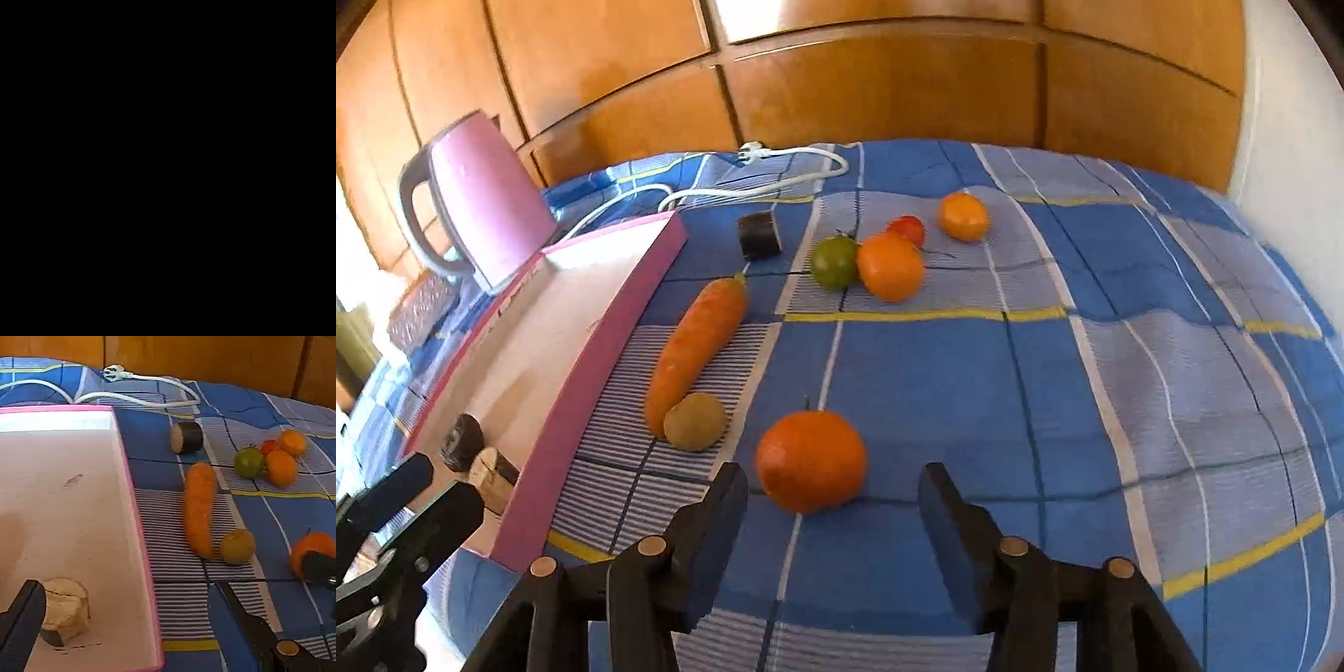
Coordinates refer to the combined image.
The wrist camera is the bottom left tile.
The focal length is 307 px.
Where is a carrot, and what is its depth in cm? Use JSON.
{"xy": [200, 508], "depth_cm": 23.1}
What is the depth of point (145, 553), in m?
0.176
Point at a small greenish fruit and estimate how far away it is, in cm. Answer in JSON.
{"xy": [238, 546], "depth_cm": 20.4}
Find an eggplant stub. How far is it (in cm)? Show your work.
Pixel: (184, 437)
Edges: (185, 421), (187, 453)
Size in pixels = sqrt((187 - 185)^2 + (453 - 421)^2) = 32 px
Real size: about 3.5 cm
Depth = focal length * real size / size in pixels = 307 * 3.5 / 32 = 33.6 cm
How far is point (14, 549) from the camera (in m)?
0.207
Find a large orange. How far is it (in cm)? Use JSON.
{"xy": [316, 546], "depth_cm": 18.6}
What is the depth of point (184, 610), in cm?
18.0
